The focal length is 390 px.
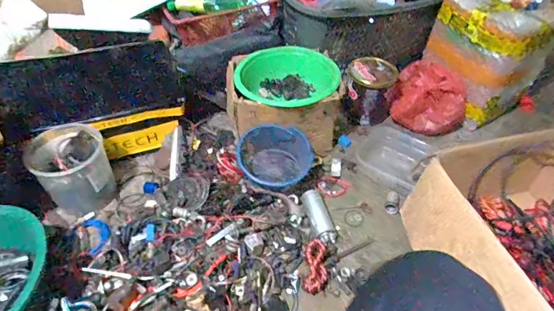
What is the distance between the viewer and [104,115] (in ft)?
3.31

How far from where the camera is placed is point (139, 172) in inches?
42.01

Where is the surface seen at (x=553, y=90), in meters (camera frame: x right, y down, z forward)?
(0.798, -0.188, 1.114)

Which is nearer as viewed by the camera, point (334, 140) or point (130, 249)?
point (130, 249)

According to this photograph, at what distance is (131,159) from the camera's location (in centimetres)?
110.0

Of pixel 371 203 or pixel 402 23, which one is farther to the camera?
pixel 402 23

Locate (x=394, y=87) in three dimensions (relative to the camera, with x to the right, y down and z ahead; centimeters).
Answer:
(36.2, -20.9, 118.5)

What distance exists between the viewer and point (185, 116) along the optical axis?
1083 mm

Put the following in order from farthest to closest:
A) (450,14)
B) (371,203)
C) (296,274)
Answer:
(450,14), (371,203), (296,274)

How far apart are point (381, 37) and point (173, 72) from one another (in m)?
0.62

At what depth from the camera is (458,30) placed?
1114 mm

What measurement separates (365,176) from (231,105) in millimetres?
433

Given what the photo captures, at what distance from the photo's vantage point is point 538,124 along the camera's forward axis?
112.8 cm

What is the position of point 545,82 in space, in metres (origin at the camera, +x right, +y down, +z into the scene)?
(0.773, -0.212, 1.114)

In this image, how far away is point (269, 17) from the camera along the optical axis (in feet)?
3.84

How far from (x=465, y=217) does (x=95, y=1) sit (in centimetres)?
104.7

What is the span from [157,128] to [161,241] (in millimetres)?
345

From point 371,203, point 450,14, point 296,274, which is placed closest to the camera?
point 296,274

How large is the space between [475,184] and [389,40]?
49.4cm

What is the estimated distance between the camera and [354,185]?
102.5 centimetres

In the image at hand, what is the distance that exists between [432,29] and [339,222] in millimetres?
701

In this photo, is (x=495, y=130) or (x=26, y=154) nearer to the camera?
(x=26, y=154)

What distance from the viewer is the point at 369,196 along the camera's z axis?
991 mm
